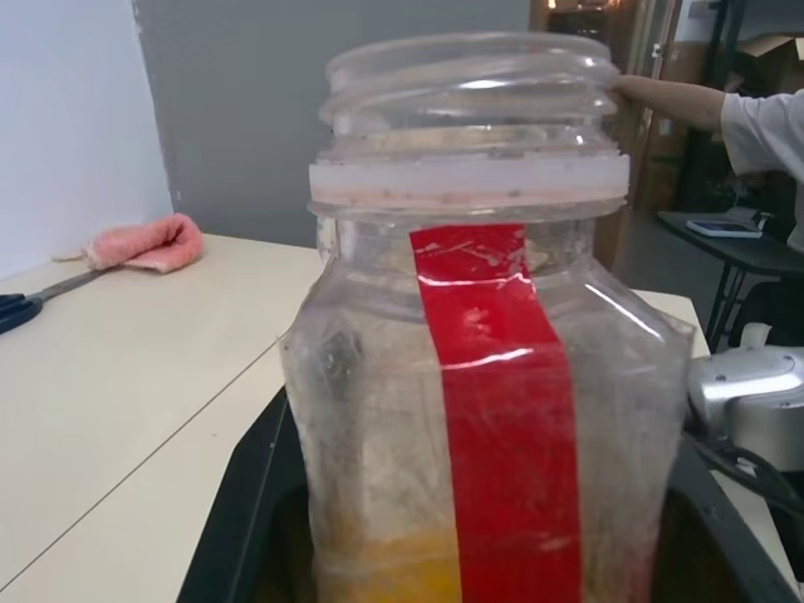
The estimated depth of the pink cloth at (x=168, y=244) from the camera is 64 cm.
